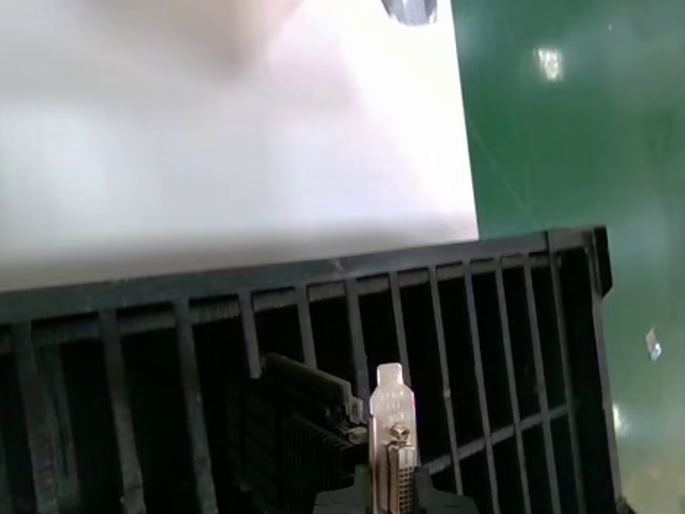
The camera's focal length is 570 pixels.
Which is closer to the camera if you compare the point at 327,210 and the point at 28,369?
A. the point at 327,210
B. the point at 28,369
B. the point at 28,369
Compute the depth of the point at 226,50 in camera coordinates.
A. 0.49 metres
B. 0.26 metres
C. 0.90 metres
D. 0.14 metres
A. 0.49 metres
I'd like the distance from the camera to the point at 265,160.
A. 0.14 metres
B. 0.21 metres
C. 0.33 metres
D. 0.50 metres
D. 0.50 metres
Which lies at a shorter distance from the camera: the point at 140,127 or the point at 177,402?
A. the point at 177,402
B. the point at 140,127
A. the point at 177,402
